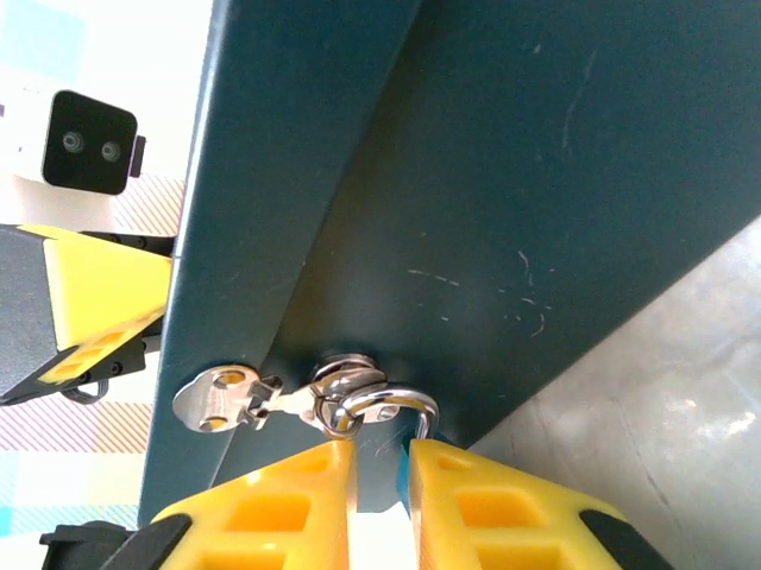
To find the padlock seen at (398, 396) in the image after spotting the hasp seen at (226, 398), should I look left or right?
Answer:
right
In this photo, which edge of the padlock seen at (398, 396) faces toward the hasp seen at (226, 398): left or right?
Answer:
left
